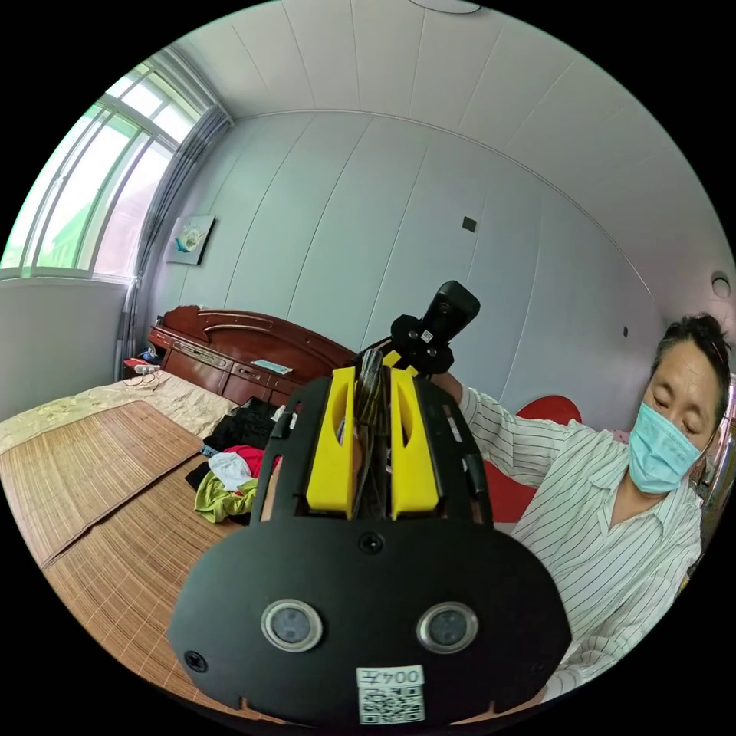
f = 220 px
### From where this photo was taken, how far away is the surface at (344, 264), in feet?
4.9 ft

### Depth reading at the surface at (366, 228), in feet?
4.7 ft

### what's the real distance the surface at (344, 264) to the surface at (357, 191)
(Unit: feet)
2.2 ft

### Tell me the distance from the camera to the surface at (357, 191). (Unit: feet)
4.5 ft

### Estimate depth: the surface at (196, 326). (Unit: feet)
5.0 ft

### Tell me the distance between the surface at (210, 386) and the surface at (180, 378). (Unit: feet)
1.1 ft

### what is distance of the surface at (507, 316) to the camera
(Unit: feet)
4.8 ft

